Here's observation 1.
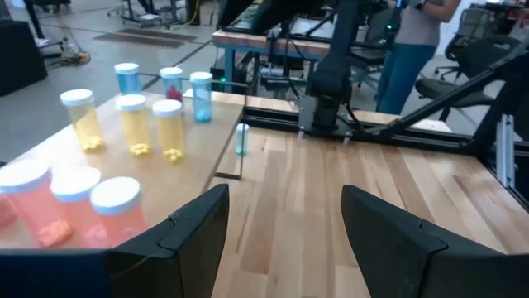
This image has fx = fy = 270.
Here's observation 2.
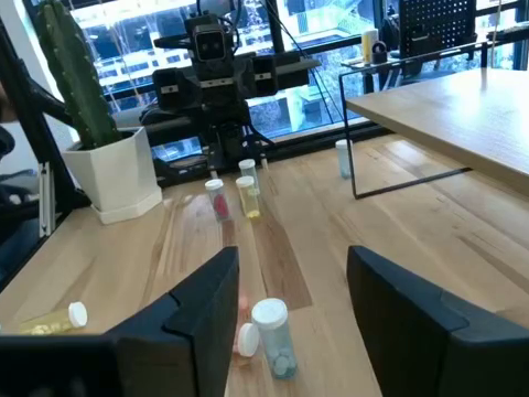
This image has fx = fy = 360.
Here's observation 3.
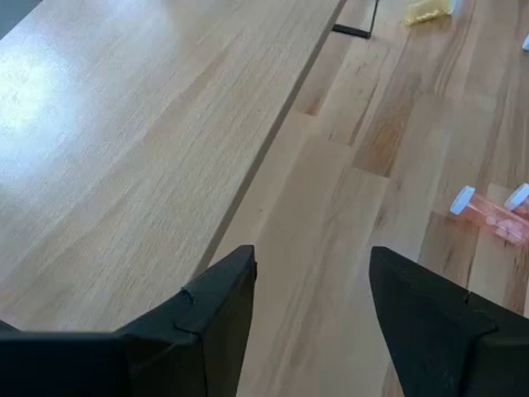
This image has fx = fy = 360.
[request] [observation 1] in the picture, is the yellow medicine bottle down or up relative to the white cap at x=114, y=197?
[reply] up
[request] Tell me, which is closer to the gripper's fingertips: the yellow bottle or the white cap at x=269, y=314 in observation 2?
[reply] white cap
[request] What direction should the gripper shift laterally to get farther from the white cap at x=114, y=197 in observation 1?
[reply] right
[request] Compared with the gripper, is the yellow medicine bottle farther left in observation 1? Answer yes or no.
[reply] yes
